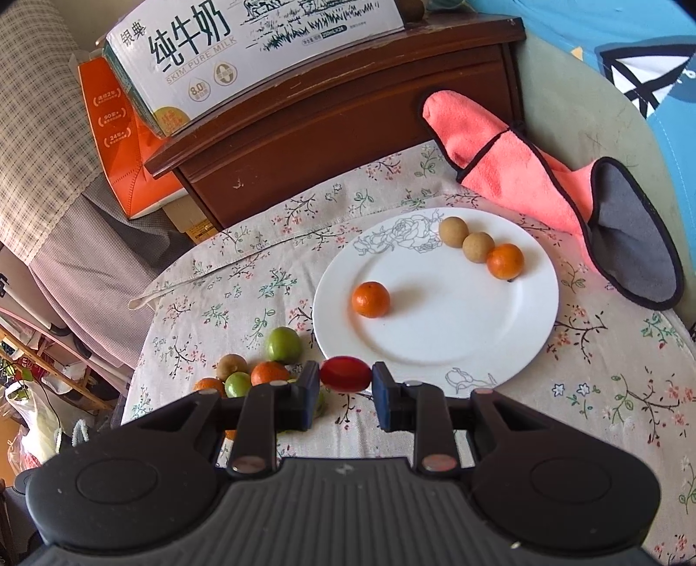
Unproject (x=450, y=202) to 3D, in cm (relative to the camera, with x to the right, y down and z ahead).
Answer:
(11.9, -10.1, 33.7)

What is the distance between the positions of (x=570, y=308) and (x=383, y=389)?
0.618 ft

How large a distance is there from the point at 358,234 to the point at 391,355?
0.529 feet

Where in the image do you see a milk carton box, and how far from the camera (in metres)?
(244,48), 0.294 metres

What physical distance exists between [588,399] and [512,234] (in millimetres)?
158

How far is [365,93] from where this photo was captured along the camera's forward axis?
31.2 centimetres

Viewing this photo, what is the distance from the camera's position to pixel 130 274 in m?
0.524

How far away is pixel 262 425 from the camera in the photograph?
73 millimetres

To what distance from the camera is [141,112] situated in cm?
34.7

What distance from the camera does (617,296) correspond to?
0.189 metres

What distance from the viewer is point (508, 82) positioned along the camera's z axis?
11.75 inches

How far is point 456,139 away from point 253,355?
0.313m

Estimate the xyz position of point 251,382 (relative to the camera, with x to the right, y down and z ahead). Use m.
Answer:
(-0.073, 0.070, 0.241)

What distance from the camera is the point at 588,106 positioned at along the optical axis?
0.197 meters

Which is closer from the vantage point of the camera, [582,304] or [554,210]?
[582,304]

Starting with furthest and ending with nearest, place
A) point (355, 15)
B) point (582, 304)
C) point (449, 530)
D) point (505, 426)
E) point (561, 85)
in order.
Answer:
1. point (355, 15)
2. point (561, 85)
3. point (582, 304)
4. point (505, 426)
5. point (449, 530)

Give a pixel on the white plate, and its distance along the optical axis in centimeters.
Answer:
(435, 331), 23.6 centimeters

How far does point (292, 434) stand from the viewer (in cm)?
22.5

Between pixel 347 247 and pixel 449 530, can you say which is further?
pixel 347 247
